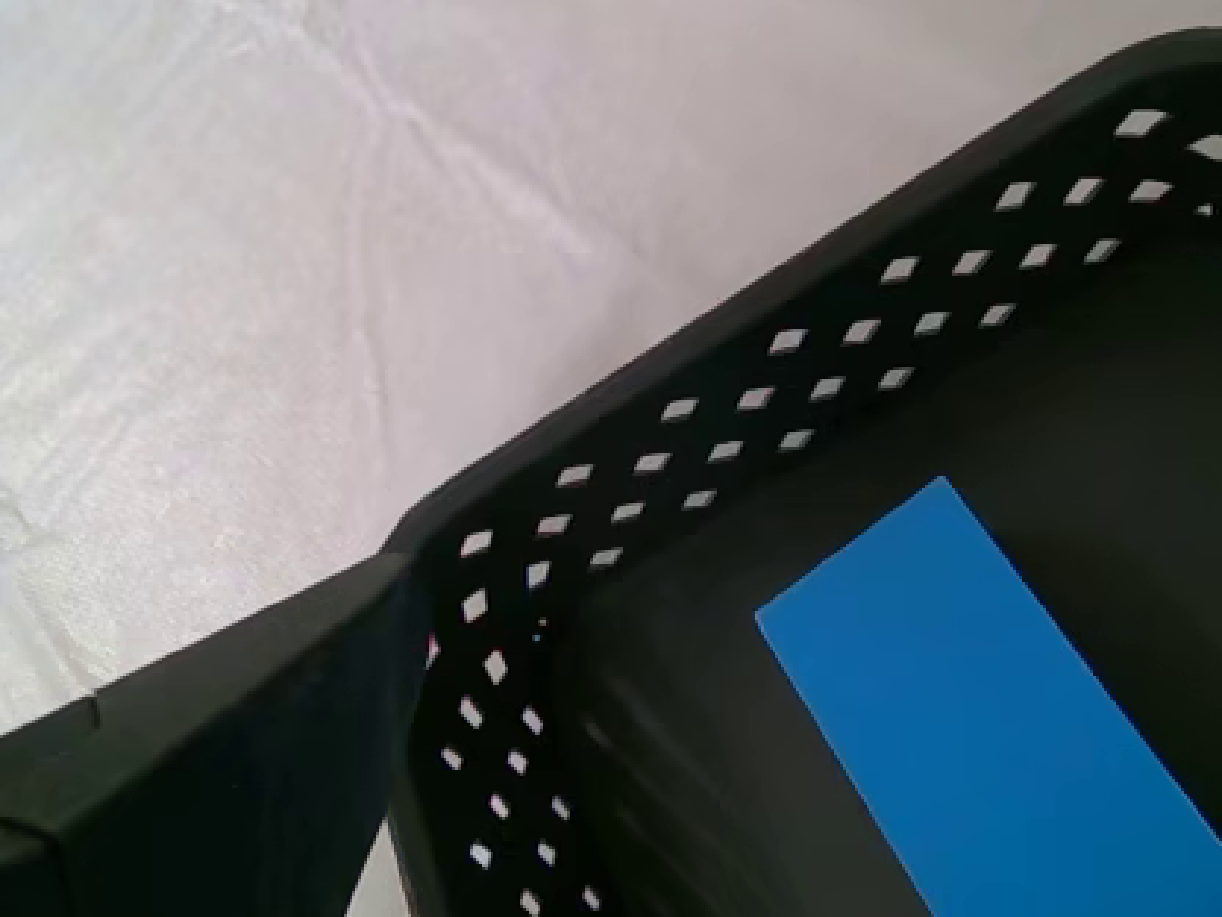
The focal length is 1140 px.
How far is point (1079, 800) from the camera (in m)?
0.173
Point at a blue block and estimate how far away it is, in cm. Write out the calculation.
Location: (1011, 768)
Endpoints: (892, 848), (1114, 700)
Size in the image = √((1114 − 892)² + (848 − 700)²) = 267 px
Actual size ≈ 4.2 cm
Depth = focal length × actual size ÷ size in the image = 1140 × 4.2 ÷ 267 = 17.9 cm
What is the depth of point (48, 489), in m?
0.334
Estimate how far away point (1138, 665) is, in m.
0.206
